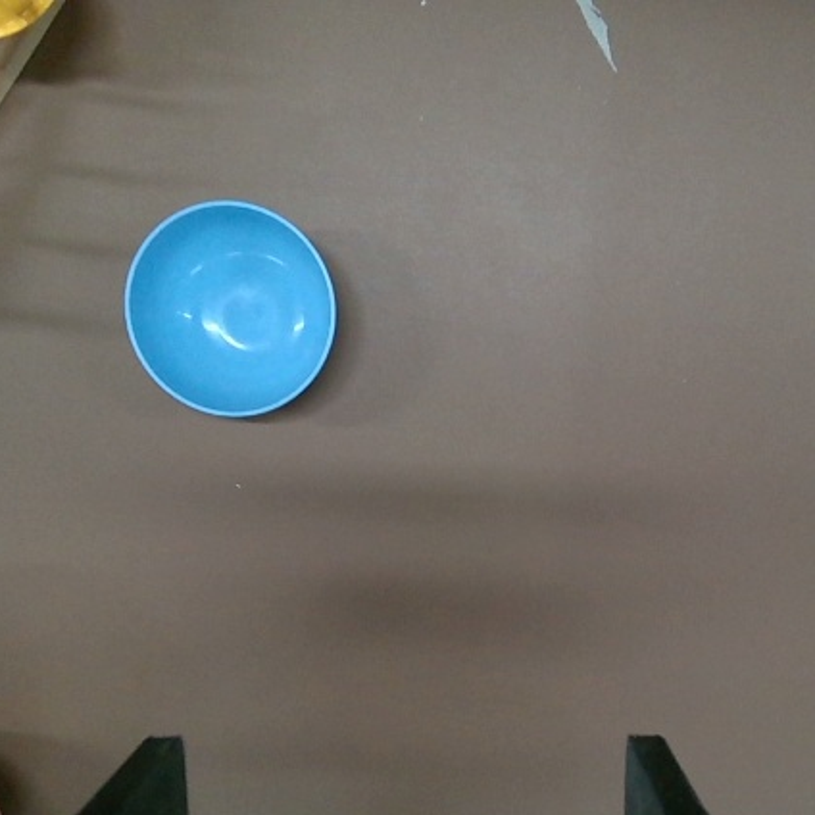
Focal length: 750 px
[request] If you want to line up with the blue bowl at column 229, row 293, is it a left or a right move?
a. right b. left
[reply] b
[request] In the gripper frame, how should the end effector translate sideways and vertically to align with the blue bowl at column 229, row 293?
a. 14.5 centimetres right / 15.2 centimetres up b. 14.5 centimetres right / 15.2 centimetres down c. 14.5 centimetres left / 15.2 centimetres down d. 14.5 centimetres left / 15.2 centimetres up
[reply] d
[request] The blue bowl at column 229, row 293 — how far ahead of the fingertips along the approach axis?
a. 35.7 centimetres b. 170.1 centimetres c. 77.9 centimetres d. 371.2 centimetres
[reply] a
